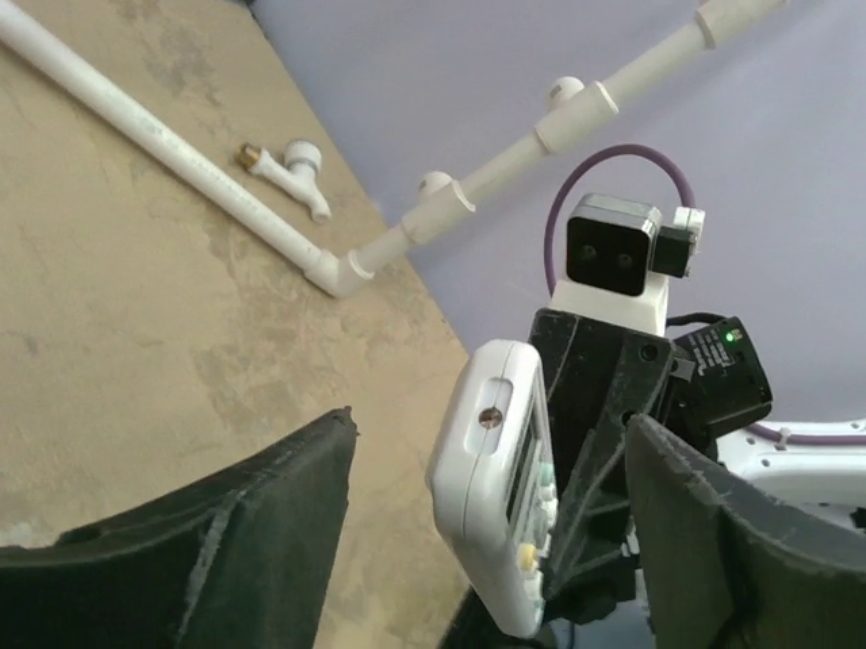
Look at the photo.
[INFO] distance, fingertips to the remote control: 0.028 m
